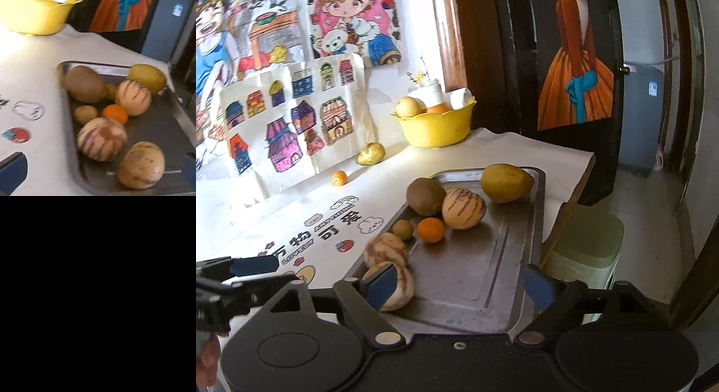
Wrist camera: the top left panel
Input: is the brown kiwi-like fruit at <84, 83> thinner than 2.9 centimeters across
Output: no
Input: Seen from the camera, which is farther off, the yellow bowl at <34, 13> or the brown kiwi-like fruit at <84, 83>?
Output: the yellow bowl
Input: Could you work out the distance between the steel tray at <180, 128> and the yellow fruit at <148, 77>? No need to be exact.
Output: 10 centimeters
